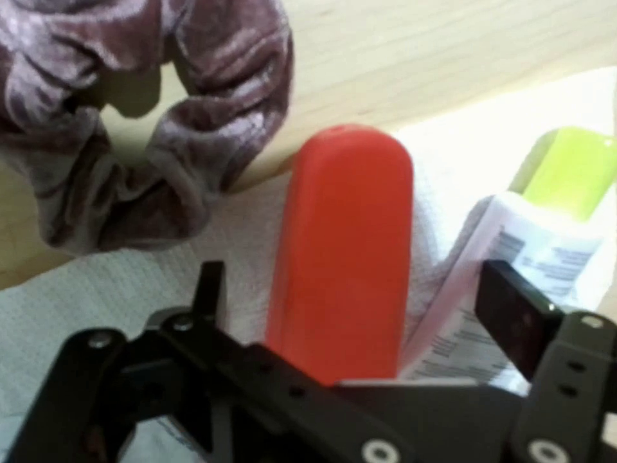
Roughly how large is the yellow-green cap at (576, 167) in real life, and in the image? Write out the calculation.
Actual size ≈ 2.8 cm
Endpoints: (561, 213), (590, 130)
Size in the image = √((590 - 561)² + (213 - 130)²) = 88 px
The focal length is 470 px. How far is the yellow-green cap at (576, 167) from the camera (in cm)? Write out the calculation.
Distance = focal length × actual size / size in the image = 470 × 2.8 / 88 = 15.0 cm
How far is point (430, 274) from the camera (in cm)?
18.1
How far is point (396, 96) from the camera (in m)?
0.159
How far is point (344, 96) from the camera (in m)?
0.157
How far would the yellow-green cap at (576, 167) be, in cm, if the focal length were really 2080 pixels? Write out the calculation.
Distance = focal length × actual size / size in the image = 2080 × 2.8 / 88 = 66.2 cm
